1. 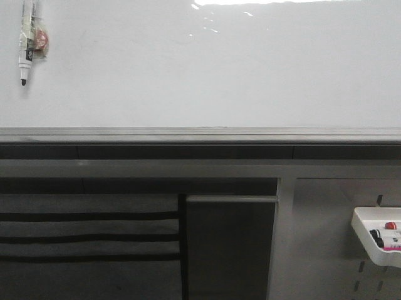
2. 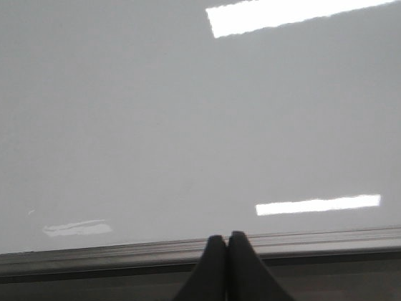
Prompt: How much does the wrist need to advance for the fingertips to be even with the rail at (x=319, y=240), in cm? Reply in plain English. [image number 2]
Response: Around 16.4 cm to go.

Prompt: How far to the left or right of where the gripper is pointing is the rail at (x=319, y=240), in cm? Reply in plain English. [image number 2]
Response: 8.1 cm right to line up with the rail at (x=319, y=240).

